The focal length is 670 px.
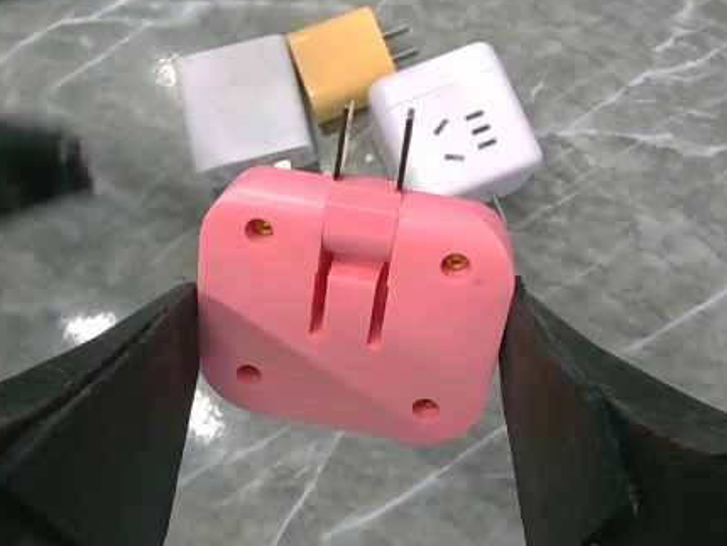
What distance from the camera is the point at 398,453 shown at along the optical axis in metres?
0.305

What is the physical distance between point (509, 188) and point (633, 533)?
23.6 cm

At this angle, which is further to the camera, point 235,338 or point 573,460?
point 235,338

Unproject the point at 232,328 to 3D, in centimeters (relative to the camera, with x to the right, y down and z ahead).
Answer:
(-2.8, 1.2, 14.4)

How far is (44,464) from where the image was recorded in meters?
0.080

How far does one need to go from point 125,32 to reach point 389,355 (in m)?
0.268

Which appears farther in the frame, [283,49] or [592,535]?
[283,49]

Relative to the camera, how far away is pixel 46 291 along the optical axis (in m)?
0.318

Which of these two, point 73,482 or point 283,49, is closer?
point 73,482

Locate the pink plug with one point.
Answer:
[355, 306]

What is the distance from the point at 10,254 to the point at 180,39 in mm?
134

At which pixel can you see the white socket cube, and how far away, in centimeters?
(459, 127), 26.2 centimeters

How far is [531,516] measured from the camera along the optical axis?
0.116 metres

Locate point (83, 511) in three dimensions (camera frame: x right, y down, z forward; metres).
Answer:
(-0.037, 0.031, 0.090)

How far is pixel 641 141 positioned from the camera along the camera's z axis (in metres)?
0.317

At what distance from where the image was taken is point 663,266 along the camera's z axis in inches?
12.20

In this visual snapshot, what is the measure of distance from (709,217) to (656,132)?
0.155 ft

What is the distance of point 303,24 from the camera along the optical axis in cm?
32.9

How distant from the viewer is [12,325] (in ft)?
1.041
